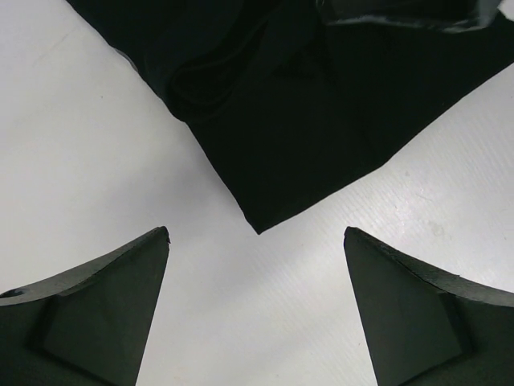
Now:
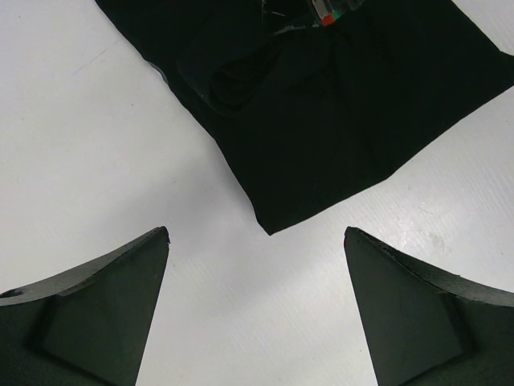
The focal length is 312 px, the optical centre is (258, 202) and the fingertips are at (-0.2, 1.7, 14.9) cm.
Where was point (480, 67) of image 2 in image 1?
[482, 38]
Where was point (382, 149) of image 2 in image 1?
[377, 134]
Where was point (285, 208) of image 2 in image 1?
[274, 205]
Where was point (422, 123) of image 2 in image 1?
[419, 104]
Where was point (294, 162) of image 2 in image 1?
[281, 154]
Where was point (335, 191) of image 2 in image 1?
[327, 183]
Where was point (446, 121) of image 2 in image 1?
[445, 100]
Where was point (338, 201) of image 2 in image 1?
[331, 193]
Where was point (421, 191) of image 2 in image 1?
[419, 177]
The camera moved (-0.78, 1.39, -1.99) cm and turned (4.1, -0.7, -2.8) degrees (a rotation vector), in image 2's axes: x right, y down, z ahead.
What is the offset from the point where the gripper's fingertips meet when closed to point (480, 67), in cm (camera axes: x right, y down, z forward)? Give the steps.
Same point in image 1: (482, 38)
Lens distortion: small
With the camera's turn undone = (482, 38) rotated by (-4.1, 0.7, 2.8) degrees = (487, 75)
Parallax in y = 75 - 67 = 8 px, too small to triangulate
Depth by eye: about 25.2 cm
Right of the camera: about 18.4 cm
Down from the camera: about -11.2 cm
From the fingertips = (right, down, depth) - fingertips = (18.4, -11.2, 25.2) - (-0.2, 1.7, 14.9) = (18.6, -12.9, 10.3) cm
Is that point where the fingertips would close? no
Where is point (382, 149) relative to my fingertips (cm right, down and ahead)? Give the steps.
Same point in image 1: (377, 134)
Lens distortion: small
With the camera's turn undone = (377, 134) rotated by (-4.1, 0.7, 2.8) degrees = (383, 163)
Parallax in y = 163 - 149 = 14 px
Pixels from centre = 163 - 202 = -39 px
Depth = (focal length * move down - pixels from centre * move ahead) / parallax = (312 * 1.39 - (-39) * (-1.99)) / 14 = (433.68 - 77.61) / 14 = 356.07 / 14 = 25.4 cm
Right of the camera = (x - centre x) * depth / focal length = (382 - 258) * 25.4 / 312 = 10.1 cm
Down from the camera = (y - centre y) * depth / focal length = (149 - 202) * 25.4 / 312 = -4.3 cm
From the fingertips = (right, down, depth) - fingertips = (10.1, -4.3, 25.4) - (-0.2, 1.7, 14.9) = (10.3, -6.0, 10.5) cm
Is that point where the fingertips would close? no
